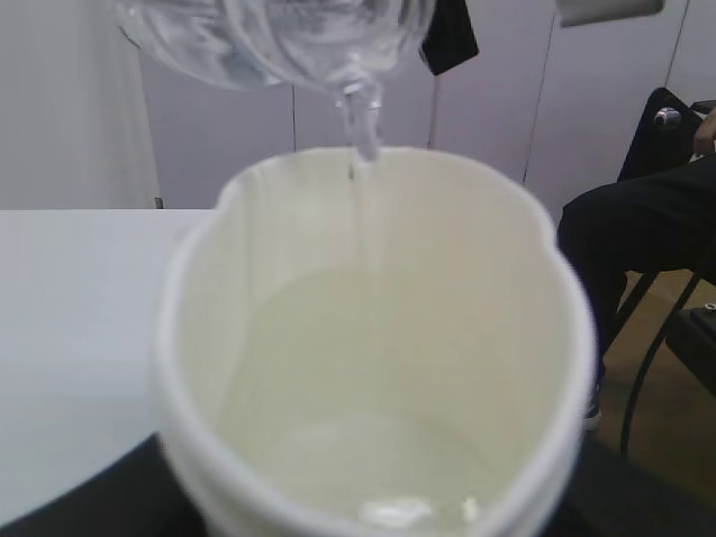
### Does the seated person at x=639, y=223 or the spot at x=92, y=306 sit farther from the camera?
The seated person at x=639, y=223 is deeper.

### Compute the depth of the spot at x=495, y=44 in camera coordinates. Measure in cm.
It's about 153.8cm away.

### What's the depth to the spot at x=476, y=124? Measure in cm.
164.7cm, roughly.

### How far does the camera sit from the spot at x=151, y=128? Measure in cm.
I'd estimate 144.4cm.

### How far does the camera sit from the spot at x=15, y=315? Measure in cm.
Close to 34.0cm.

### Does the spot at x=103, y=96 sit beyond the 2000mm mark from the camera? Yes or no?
No.

